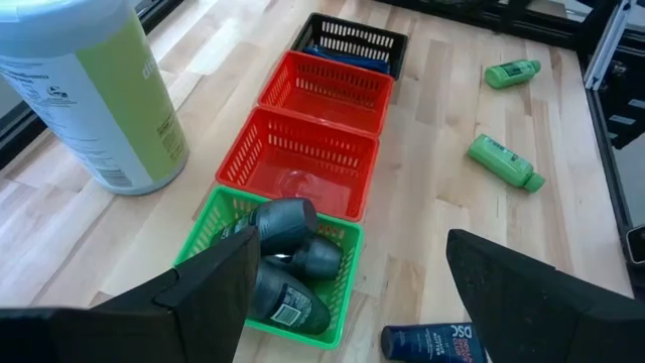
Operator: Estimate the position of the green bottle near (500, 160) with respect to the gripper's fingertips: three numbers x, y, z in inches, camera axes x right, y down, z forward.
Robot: [8.4, -1.9, 12.1]
